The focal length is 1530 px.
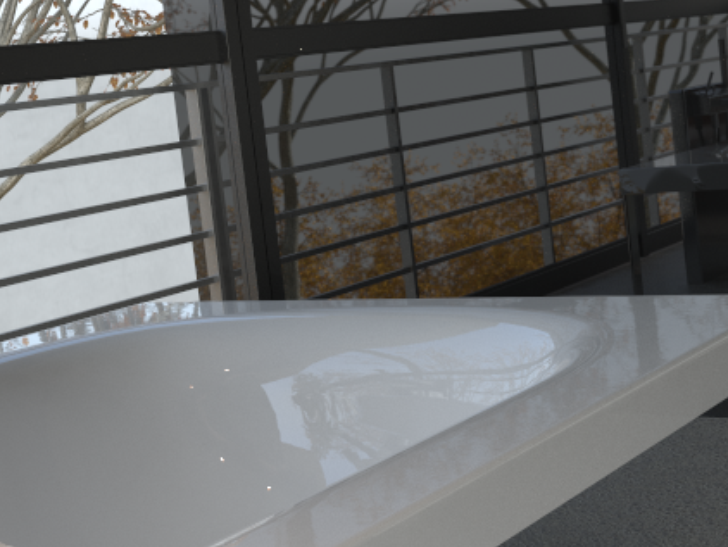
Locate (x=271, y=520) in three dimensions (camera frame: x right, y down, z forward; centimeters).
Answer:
(-9, 23, 145)

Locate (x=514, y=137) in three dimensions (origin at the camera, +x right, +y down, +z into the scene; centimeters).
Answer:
(38, -35, 390)

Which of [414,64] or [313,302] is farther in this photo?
[414,64]

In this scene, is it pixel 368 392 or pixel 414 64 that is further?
pixel 414 64

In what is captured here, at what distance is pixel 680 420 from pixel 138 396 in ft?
3.47

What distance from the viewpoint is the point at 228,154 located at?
8.36 m

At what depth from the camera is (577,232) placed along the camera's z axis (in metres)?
3.86

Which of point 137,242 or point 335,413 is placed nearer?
point 335,413

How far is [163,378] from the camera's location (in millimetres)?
2700

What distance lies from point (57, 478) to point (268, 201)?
191 cm

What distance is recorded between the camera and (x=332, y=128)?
4199 millimetres

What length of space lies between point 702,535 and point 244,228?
1.85 metres

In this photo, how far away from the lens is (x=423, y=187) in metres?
4.07

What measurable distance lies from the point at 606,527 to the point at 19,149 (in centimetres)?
304

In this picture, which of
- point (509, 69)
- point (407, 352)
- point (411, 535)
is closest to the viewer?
point (411, 535)

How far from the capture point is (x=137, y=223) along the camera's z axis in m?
5.84

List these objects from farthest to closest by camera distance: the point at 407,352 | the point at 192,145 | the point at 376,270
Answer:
the point at 192,145 → the point at 376,270 → the point at 407,352

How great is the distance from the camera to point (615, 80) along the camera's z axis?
3732 mm

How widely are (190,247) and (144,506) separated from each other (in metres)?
3.62

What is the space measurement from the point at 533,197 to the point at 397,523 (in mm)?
2547

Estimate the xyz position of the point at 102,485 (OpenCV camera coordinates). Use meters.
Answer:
(-0.44, 0.36, 2.59)

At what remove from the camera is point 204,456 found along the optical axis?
267 cm

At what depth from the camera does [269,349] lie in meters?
2.69
